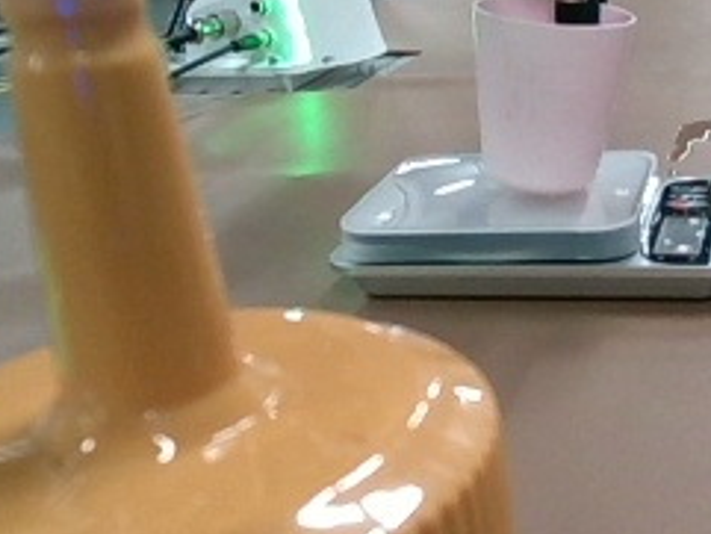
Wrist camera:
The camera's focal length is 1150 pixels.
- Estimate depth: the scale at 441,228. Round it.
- 53 cm.
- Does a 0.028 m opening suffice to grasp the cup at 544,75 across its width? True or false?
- False.
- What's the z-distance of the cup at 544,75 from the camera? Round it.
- 54 cm.
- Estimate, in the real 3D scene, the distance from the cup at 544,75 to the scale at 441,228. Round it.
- 9 cm.
